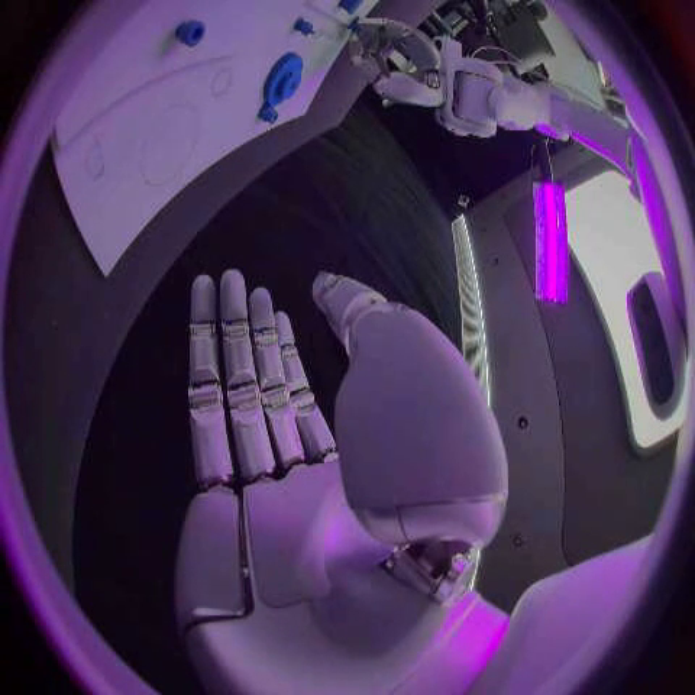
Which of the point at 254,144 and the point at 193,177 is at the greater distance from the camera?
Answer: the point at 254,144
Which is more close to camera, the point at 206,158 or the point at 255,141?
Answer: the point at 206,158
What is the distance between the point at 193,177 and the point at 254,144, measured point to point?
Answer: 122 mm
